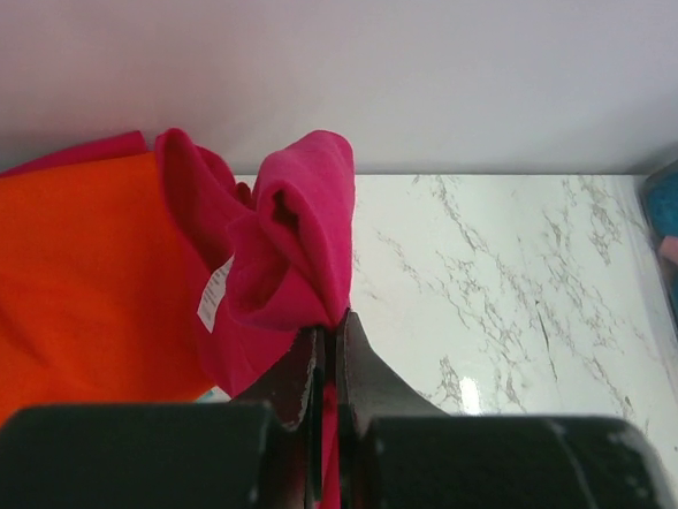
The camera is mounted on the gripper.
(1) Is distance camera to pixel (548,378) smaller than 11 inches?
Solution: no
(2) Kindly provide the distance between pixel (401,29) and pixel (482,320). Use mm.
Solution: 345
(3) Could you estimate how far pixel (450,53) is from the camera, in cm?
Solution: 34.8
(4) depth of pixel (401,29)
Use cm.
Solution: 31.3
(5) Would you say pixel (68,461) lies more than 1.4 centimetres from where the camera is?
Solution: yes
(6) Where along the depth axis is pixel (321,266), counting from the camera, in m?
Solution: 0.130
